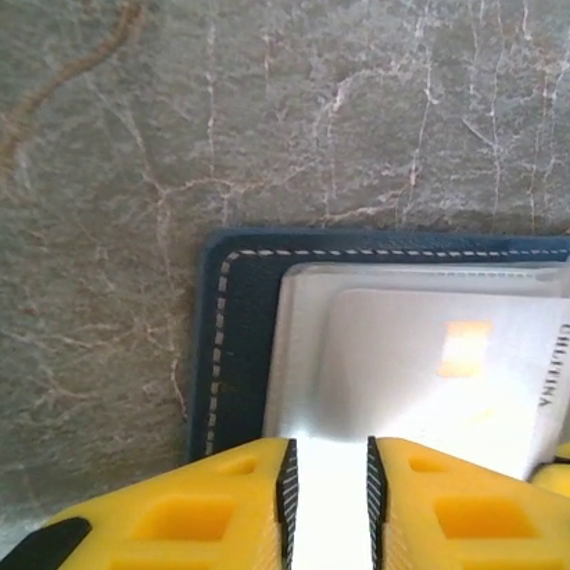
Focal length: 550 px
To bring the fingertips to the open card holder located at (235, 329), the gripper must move 1.5 centimeters to the left, 2.5 centimeters up and 0.3 centimeters forward.
